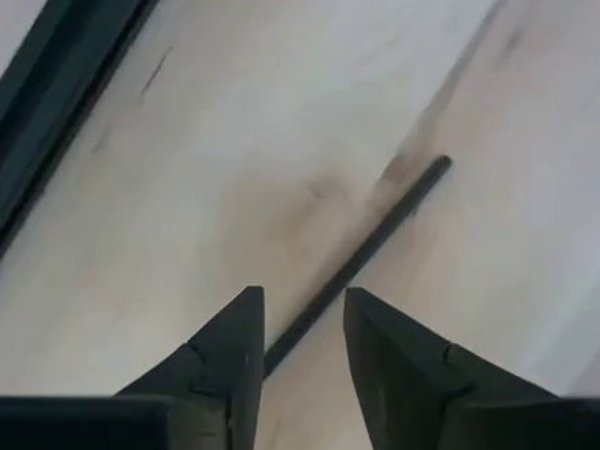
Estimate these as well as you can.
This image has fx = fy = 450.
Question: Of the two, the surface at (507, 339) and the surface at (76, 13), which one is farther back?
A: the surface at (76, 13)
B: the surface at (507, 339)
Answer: B

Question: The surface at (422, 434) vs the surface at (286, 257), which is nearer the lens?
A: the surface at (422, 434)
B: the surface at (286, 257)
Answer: A

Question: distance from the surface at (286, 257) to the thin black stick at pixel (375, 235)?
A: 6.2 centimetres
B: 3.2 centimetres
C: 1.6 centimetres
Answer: B

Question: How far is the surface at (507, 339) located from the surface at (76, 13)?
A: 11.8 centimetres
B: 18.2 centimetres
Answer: B

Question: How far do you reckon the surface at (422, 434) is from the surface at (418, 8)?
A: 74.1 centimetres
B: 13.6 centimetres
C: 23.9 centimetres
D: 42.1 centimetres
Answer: B

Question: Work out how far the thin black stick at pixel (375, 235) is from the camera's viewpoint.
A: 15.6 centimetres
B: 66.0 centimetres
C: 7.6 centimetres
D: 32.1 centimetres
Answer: A

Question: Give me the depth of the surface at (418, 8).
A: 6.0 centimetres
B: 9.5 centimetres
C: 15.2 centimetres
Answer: C

